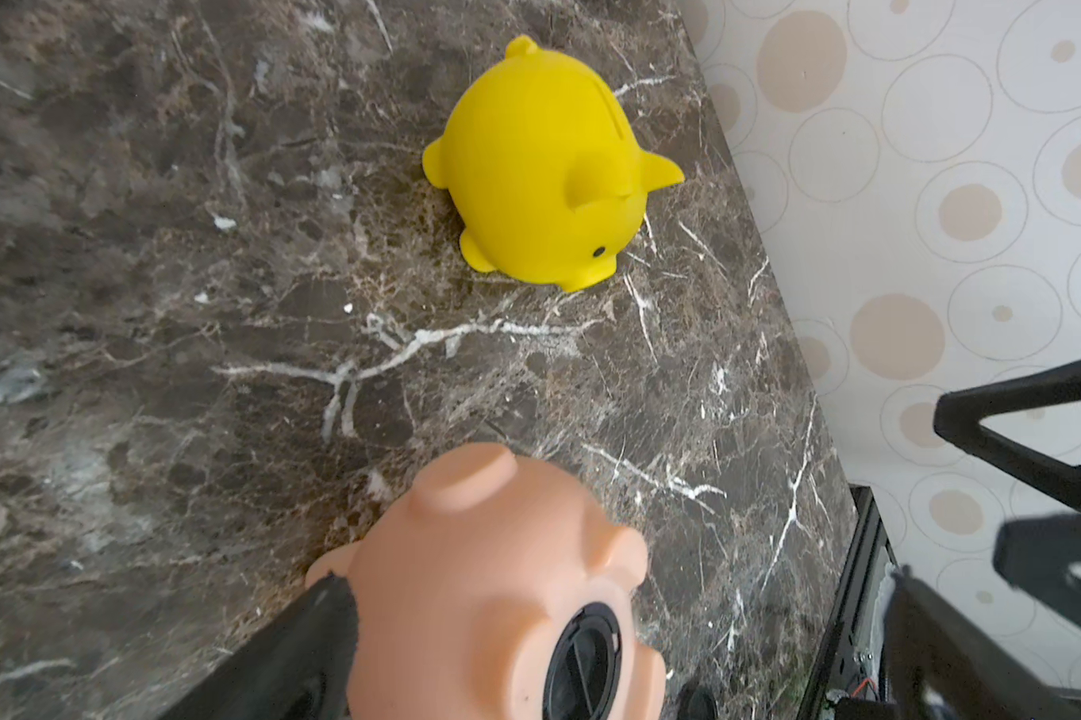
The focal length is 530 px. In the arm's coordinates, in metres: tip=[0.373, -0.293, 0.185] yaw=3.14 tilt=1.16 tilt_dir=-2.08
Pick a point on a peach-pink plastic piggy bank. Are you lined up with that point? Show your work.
Peach-pink plastic piggy bank: at (507, 675)
Where the gripper would land, going straight down: (271, 597)
Gap right in the image: about 0.032 m
Gap up in the image: about -0.018 m
Image right, in the arm's axes = (cos(yaw), sin(yaw)) = (cos(3.14), sin(3.14)) = (-1.000, 0.002)
Image up, in the arm's axes = (-sin(yaw), cos(yaw)) = (-0.002, -1.000)
Move = gap right * image right + gap up * image up = 0.032 * (-1.000, 0.002) + (-0.018) * (-0.002, -1.000) = (-0.032, 0.018) m
Goal = tip + move = (0.373, -0.293) + (-0.032, 0.018) = (0.341, -0.275) m
Distance to move = sqrt((-0.032)^2 + 0.018^2) = 0.037 m
Lined up (within 0.02 m)? 0.037 >= 0.02, so no
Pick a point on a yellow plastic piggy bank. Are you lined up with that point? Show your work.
Yellow plastic piggy bank: at (539, 160)
Where the gripper would land, going straight down: (271, 597)
Gap right in the image: about 0.043 m
Gap up in the image: about 0.172 m
Image right, in the arm's axes = (cos(yaw), sin(yaw)) = (cos(3.14), sin(3.14)) = (-1.000, 0.002)
Image up, in the arm's axes = (-sin(yaw), cos(yaw)) = (-0.002, -1.000)
Move = gap right * image right + gap up * image up = 0.043 * (-1.000, 0.002) + 0.172 * (-0.002, -1.000) = (-0.043, -0.172) m
Goal = tip + move = (0.373, -0.293) + (-0.043, -0.172) = (0.330, -0.465) m
Distance to move = sqrt((-0.043)^2 + (-0.172)^2) = 0.177 m
Lined up (within 0.02 m)? 0.177 >= 0.02, so no
